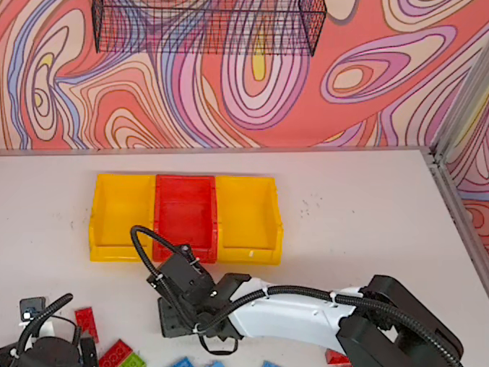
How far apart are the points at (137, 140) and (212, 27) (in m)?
0.33
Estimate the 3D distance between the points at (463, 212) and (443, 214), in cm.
9.1
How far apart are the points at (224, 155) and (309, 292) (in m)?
0.71
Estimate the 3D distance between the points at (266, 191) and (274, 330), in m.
0.49
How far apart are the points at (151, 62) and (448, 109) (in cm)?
69.3
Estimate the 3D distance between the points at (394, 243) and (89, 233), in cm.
61.4
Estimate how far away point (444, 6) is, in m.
1.02
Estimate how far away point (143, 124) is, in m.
1.24
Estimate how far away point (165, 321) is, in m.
0.86
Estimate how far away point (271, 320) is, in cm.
63.2
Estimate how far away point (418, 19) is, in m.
1.05
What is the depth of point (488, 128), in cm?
112.0
